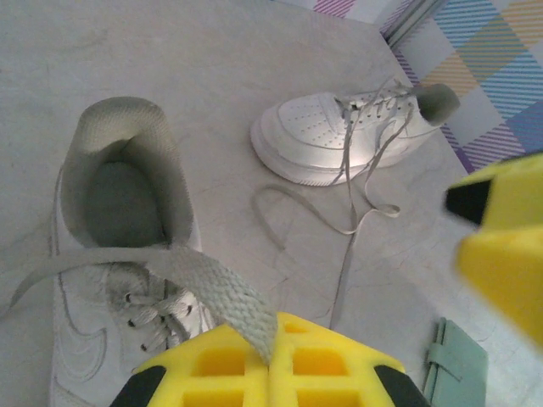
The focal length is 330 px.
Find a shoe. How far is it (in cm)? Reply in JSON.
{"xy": [299, 135], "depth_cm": 34.7}
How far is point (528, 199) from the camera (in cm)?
15.0
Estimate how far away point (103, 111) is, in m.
0.173
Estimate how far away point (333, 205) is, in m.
0.398
